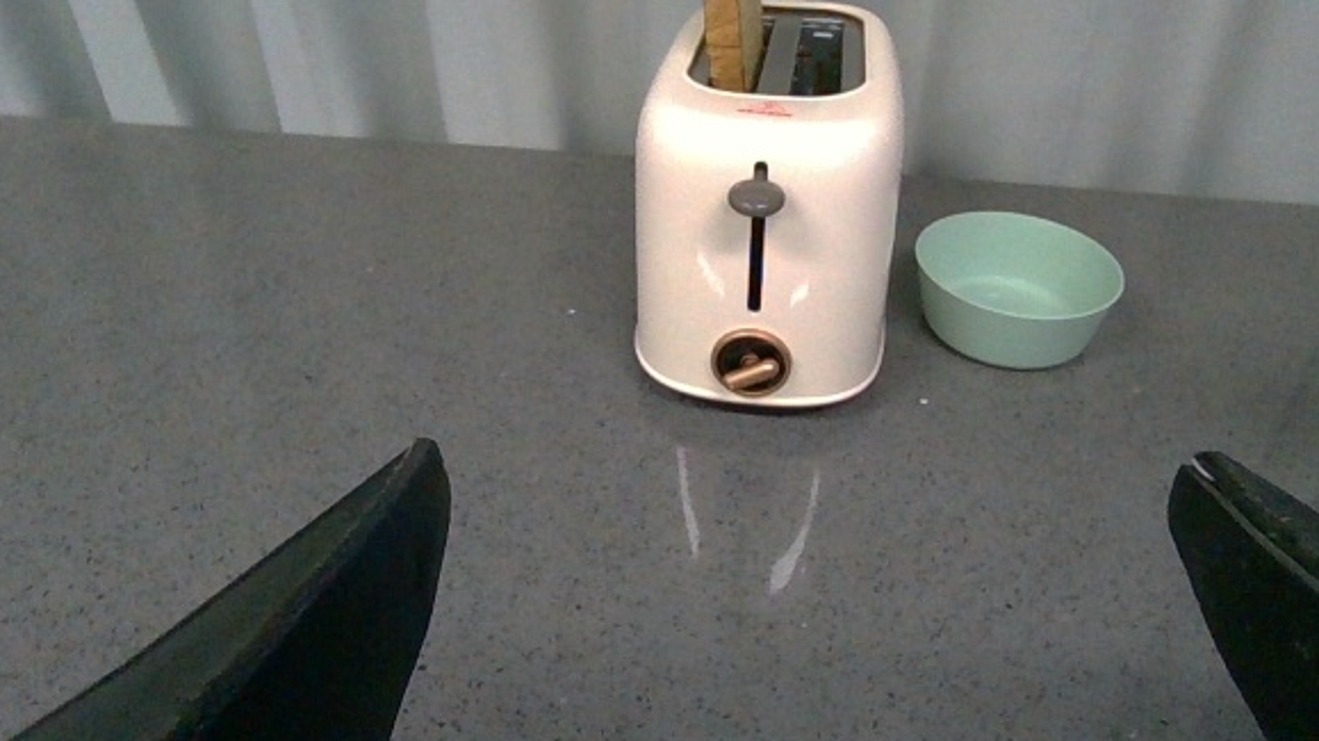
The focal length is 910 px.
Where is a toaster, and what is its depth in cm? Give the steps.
Position in the image: (771, 183)
Endpoints: (636, 204), (896, 204)
Span in the image = 896 - 636 = 260 px
Real span ≈ 12.1 cm
Distance = focal length · real span / span in the image = 910 · 12.1 / 260 = 42.4 cm
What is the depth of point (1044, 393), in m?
0.500
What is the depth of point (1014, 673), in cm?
34.8
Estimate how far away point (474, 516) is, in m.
0.412
